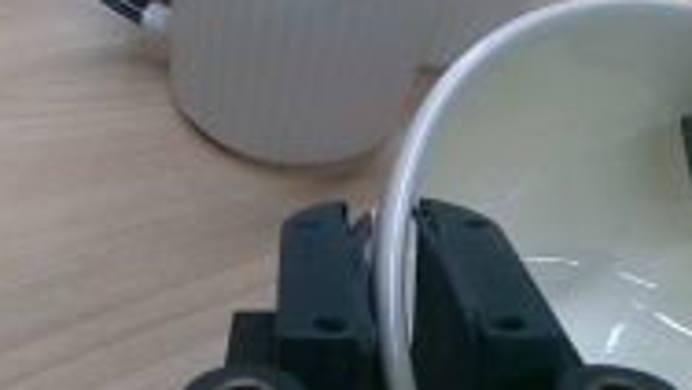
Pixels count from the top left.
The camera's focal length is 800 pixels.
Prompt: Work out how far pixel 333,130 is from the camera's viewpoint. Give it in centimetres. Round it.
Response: 26cm

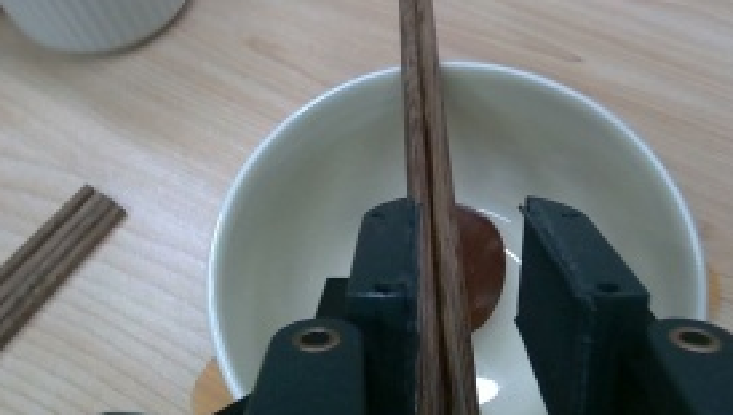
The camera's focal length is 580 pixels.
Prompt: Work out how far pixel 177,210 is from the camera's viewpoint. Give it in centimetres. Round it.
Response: 23cm

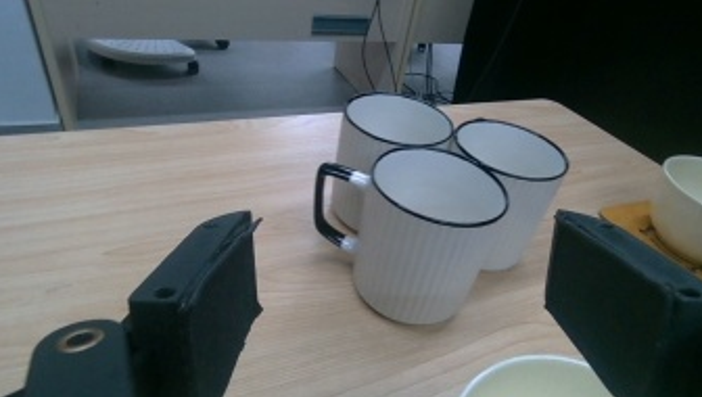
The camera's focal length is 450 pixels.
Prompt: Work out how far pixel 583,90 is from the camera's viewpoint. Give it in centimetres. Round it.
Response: 143cm

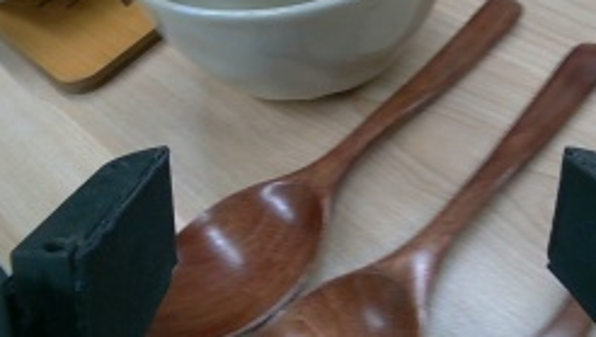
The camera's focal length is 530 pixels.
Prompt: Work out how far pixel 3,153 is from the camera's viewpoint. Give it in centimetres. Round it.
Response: 22cm

